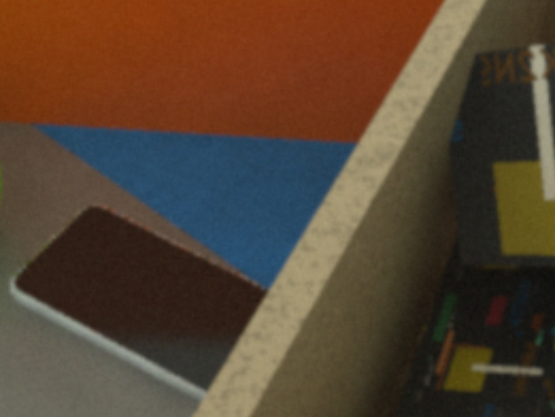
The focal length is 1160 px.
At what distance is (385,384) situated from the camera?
51.4 centimetres

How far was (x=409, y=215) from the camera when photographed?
41.1 centimetres

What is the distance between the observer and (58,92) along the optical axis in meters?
0.65

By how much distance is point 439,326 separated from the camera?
48.1 cm

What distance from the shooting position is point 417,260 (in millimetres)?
471

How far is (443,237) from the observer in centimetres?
52.3

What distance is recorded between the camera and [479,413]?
443 mm

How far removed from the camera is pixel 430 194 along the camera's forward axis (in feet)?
1.45
